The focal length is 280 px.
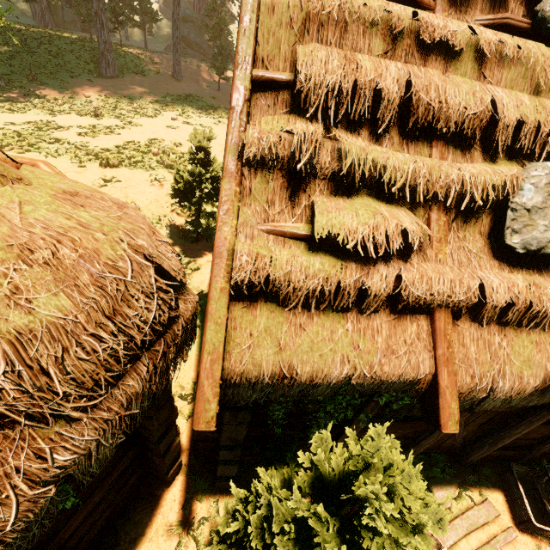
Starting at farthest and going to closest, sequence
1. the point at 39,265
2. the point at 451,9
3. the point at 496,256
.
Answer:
1. the point at 451,9
2. the point at 496,256
3. the point at 39,265

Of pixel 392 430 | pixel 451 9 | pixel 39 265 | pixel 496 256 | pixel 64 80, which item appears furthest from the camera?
pixel 64 80

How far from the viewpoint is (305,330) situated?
2422 mm

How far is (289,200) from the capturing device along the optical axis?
2557 mm

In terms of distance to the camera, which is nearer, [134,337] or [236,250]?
[134,337]

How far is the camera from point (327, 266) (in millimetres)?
2354

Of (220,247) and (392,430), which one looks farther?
(392,430)

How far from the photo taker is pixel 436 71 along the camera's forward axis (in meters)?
2.87

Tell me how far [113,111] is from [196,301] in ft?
66.3

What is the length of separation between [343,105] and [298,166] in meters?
0.97

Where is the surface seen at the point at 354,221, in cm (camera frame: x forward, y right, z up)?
(236, 68, 46)

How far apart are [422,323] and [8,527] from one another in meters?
3.00

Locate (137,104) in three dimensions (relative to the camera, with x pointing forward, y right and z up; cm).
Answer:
(1878, -942, 1165)

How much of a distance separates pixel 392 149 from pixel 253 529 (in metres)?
3.65

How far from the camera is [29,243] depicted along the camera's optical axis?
139 centimetres

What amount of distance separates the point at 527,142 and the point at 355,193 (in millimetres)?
2011

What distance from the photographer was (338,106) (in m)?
2.73

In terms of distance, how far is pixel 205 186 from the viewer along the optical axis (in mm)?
7695

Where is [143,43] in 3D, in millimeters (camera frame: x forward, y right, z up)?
(34219, -16414, 28819)

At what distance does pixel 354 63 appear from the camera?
2.59 m

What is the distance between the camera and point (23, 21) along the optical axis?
95.9 feet

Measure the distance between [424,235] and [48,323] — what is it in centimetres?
301

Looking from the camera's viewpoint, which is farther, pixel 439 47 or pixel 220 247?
pixel 439 47
